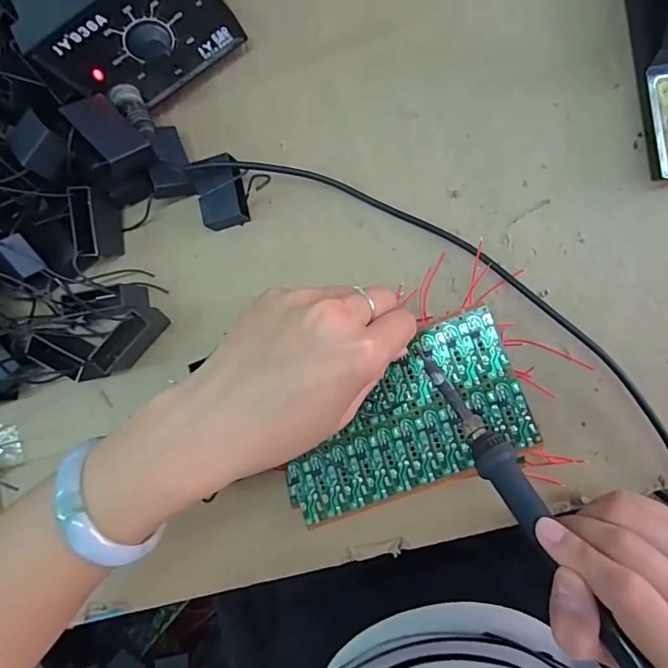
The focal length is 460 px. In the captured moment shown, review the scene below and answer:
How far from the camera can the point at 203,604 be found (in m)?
0.808

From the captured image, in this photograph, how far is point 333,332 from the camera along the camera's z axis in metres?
0.202

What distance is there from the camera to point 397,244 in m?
0.315

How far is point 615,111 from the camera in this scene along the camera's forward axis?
275 mm

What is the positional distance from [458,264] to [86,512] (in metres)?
0.245

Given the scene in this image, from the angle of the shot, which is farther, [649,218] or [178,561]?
[178,561]

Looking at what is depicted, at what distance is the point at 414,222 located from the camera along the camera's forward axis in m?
0.312

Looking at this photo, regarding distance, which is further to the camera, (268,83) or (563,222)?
(268,83)

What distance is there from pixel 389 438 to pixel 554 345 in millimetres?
124

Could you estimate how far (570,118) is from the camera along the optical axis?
0.283 m

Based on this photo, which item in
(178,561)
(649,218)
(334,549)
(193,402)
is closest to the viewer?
(193,402)

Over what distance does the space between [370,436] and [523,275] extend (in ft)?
0.485

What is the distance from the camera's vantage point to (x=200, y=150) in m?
0.357

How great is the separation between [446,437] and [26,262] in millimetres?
313

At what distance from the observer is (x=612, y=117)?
0.275 metres

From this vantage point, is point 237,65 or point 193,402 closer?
point 193,402

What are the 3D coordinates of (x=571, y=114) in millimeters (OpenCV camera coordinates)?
(162, -150, 283)

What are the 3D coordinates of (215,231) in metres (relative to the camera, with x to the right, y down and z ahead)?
(-0.085, -0.077, 0.352)

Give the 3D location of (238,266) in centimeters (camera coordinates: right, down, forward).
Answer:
(-6.8, -5.1, 34.9)

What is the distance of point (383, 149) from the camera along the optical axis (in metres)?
0.317

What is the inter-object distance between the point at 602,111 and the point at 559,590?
0.943 ft

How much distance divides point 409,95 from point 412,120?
2.0 cm

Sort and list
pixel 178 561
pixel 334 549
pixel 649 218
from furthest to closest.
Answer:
pixel 178 561 > pixel 334 549 > pixel 649 218
